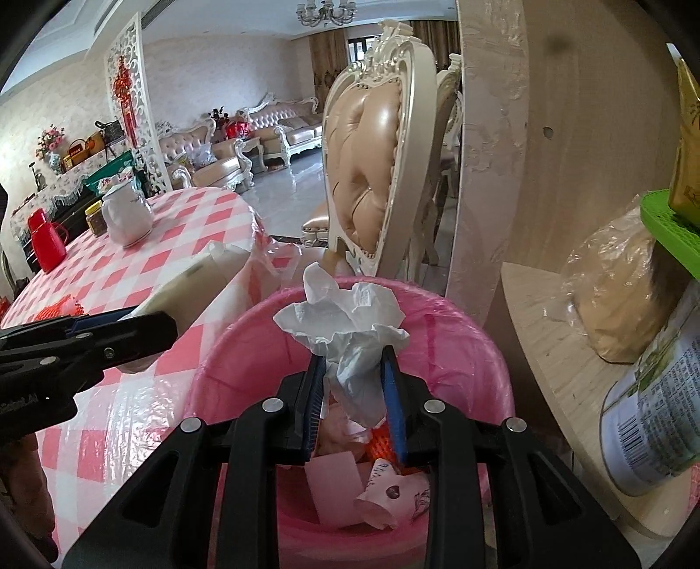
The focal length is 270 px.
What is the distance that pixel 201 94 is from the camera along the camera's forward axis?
265.5 centimetres

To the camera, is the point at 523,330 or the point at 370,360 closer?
the point at 370,360

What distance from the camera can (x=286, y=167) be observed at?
3721 mm

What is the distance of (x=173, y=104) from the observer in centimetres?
233.8

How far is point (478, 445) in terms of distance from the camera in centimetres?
6.2

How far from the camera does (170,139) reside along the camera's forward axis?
237.1 centimetres

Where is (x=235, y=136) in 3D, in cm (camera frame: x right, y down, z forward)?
(-162.6, -211.4, 304.6)

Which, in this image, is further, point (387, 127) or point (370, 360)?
point (387, 127)

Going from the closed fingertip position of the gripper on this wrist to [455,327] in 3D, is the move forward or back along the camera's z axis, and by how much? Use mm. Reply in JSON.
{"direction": "forward", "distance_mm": 91}

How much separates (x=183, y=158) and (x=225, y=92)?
1.74 meters

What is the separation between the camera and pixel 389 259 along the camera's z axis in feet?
1.45

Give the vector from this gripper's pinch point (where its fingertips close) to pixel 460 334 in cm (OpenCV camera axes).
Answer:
(9.1, 0.2, 8.8)

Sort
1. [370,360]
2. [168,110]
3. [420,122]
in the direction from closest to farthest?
[370,360]
[420,122]
[168,110]

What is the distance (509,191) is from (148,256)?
569mm

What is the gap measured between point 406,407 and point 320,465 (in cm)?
21.3

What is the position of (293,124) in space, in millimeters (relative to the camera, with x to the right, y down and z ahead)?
(-1058, -2920, 4069)

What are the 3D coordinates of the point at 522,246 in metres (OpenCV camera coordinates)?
(0.170, -0.042, 0.230)

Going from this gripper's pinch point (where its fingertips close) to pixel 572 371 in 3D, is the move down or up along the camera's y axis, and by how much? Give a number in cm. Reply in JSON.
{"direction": "down", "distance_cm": 2.3}

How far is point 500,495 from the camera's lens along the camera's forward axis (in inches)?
1.86

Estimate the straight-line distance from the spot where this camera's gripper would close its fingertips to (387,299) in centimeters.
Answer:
3.6

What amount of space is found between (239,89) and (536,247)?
4831 mm

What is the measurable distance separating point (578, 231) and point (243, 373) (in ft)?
1.13

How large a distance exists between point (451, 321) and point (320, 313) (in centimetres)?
14.7

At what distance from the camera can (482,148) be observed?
0.21 meters

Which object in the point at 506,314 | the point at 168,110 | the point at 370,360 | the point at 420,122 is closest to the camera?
the point at 370,360

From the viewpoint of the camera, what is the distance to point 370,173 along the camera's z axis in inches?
16.62

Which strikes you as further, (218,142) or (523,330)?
(218,142)
